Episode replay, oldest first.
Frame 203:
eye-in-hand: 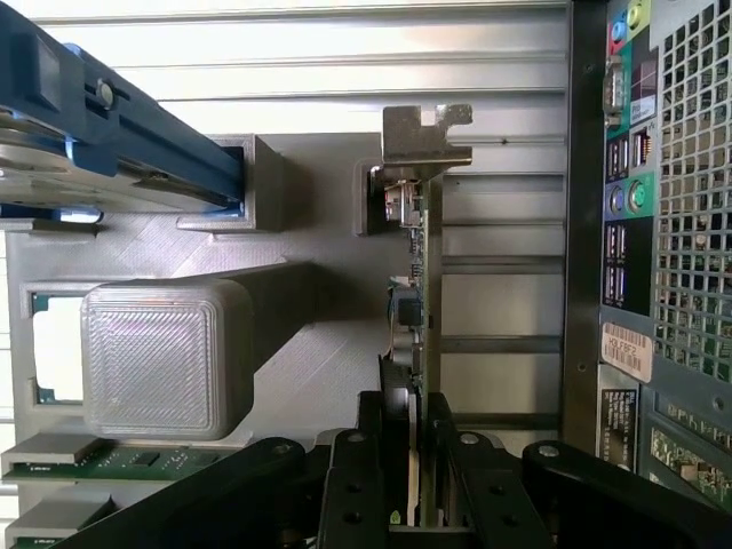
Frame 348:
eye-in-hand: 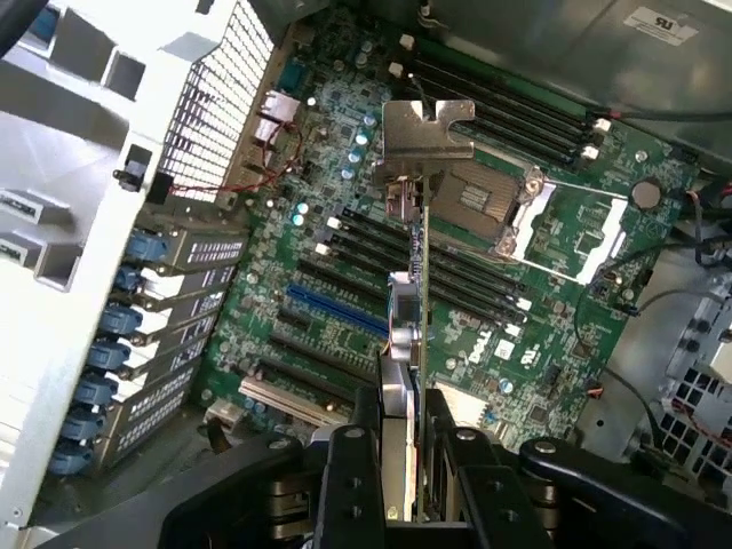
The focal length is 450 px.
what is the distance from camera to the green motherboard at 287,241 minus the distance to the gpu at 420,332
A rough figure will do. The additional distance from the camera to the green motherboard at 287,241, beyond the gpu at 420,332, is 8 inches.
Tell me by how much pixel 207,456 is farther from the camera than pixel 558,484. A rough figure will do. The front-to-back separation from pixel 558,484 back to pixel 207,456 is 9 inches.
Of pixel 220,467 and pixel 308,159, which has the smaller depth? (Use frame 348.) Measured from the camera, the closer of pixel 220,467 and pixel 308,159 is pixel 220,467.
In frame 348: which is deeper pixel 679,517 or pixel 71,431 Seen from the camera, of pixel 679,517 and pixel 71,431 the further one is pixel 71,431.
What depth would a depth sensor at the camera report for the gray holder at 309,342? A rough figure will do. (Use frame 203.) The gray holder at 309,342 has a depth from the camera of 9 inches.
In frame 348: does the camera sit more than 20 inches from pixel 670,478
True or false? False
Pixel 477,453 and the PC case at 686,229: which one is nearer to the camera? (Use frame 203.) The nearer to the camera, of pixel 477,453 and the PC case at 686,229, is pixel 477,453.
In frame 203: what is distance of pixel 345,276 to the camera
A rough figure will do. Measured from the camera, pixel 345,276 is 9 inches away.
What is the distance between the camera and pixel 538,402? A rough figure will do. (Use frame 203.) The distance from the camera to pixel 538,402 is 9 inches.
